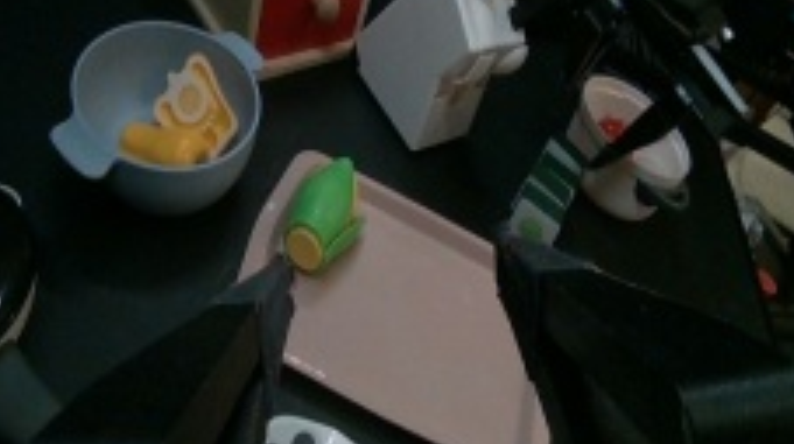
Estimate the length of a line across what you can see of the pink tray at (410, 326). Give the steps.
Physical size ≈ 15.7 cm
Opposite edges: (399, 420), (486, 245)
Apparent size = √((486 - 399)² + (420 - 245)²) = 195 px
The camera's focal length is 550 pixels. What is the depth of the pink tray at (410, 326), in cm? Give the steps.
Depth = focal length × physical size / apparent size = 550 × 15.7 / 195 = 44.3 cm
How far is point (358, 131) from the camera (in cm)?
53.4
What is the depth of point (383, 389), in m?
0.382
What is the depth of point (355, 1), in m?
0.561
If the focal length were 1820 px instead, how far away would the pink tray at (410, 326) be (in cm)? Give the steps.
Depth = focal length × physical size / apparent size = 1820 × 15.7 / 195 = 146.5 cm
